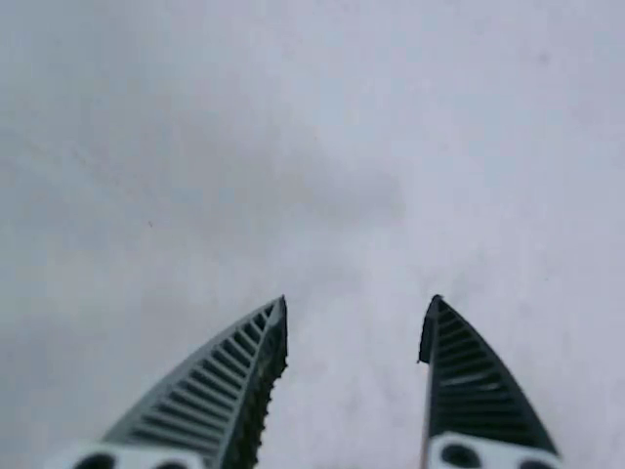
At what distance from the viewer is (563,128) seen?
0.17m

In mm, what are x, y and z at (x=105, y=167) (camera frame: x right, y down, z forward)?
(-71, -24, 154)

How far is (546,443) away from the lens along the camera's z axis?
7.9cm

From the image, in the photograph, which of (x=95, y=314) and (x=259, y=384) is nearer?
(x=259, y=384)

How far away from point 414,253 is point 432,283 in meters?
0.01

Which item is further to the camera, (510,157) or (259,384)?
(510,157)

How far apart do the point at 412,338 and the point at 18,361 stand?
137 millimetres

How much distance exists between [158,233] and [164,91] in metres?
0.05

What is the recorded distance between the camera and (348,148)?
0.16 m

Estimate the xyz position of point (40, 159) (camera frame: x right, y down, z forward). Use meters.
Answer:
(-0.093, -0.026, 0.151)

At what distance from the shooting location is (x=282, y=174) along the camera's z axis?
0.527 feet

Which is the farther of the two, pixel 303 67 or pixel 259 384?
pixel 303 67

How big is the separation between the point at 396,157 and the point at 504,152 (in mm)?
43

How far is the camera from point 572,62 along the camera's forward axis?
176 mm

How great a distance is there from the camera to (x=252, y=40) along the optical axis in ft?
0.53

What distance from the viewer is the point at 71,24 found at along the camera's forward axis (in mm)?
154

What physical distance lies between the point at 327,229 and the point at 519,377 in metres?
0.09

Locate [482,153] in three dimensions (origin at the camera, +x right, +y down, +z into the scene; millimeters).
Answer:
(66, -32, 170)

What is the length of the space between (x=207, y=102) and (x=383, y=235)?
0.08 meters

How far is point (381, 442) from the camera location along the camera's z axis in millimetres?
161

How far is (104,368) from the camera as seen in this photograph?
15.1cm
